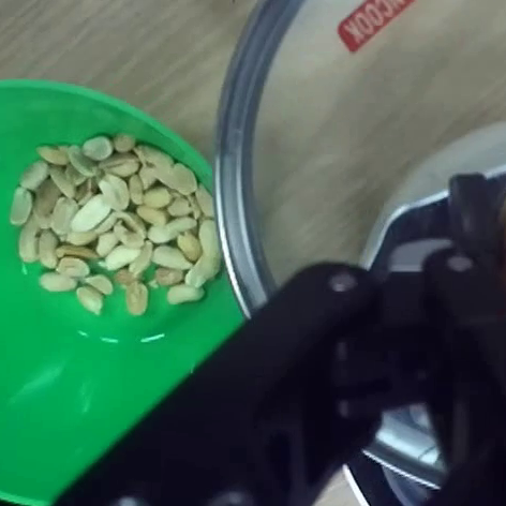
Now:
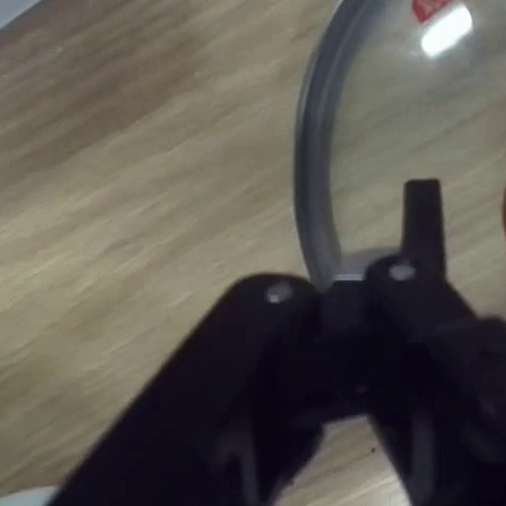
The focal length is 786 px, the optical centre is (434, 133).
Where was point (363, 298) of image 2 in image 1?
on the gripper
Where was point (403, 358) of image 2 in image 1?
on the gripper
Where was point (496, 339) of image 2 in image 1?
on the gripper
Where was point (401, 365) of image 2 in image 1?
on the gripper
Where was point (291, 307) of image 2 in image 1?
on the gripper
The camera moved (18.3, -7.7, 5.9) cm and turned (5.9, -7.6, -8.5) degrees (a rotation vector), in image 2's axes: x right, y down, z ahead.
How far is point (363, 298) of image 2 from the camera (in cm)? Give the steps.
Match in image 1: it moves with the camera, so can't triangulate
Estimated depth ≈ 12.2 cm
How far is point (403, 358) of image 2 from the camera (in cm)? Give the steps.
Match in image 1: it moves with the camera, so can't triangulate
Estimated depth ≈ 10.6 cm
